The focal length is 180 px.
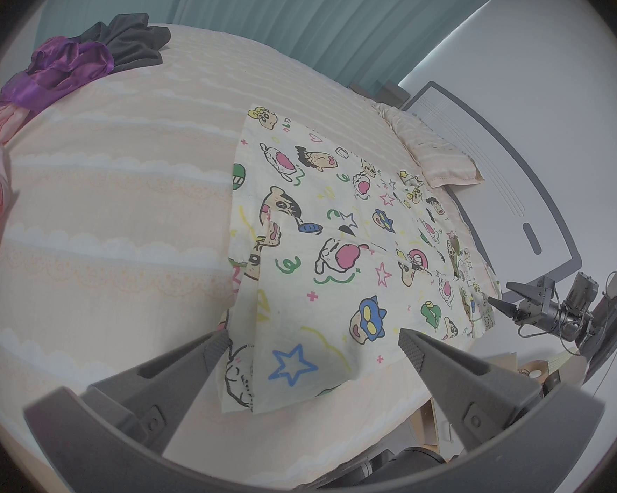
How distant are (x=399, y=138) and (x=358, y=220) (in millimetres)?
816

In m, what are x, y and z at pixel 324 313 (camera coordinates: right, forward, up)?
(0.011, 0.120, -0.046)

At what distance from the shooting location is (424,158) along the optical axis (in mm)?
648

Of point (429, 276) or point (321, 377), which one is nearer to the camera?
point (321, 377)

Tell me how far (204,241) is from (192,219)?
0.068 ft

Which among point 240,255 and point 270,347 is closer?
point 270,347

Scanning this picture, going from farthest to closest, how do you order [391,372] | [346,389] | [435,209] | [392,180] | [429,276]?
[435,209]
[392,180]
[429,276]
[391,372]
[346,389]

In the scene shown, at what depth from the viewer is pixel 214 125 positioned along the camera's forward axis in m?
0.175

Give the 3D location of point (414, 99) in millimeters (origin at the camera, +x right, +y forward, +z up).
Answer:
(805, 1009, 1132)

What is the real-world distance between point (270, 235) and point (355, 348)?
0.109 metres

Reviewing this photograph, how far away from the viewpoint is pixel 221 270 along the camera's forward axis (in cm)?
11.6

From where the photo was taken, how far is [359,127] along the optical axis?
1.543 ft

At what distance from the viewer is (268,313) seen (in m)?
0.101

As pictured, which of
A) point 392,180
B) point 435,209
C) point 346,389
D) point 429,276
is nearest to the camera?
point 346,389

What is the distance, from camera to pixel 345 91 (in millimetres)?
789

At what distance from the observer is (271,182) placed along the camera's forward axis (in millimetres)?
173

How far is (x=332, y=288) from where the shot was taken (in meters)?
0.138

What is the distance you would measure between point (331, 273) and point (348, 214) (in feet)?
0.317

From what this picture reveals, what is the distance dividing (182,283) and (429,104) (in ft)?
5.260

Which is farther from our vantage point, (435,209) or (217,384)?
(435,209)

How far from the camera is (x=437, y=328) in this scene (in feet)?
0.649

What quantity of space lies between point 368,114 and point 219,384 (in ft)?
3.332

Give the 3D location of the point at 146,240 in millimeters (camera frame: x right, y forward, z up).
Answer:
(-109, 97, 4)
